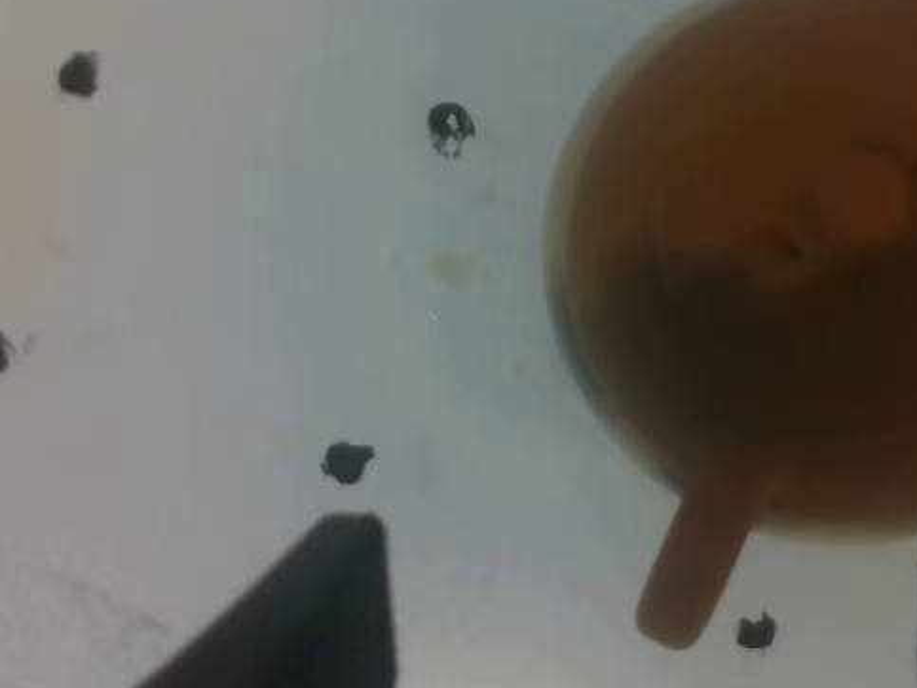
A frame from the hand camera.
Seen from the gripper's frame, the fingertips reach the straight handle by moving 0.9 centimetres right, 3.1 centimetres down and 3.9 centimetres forward.
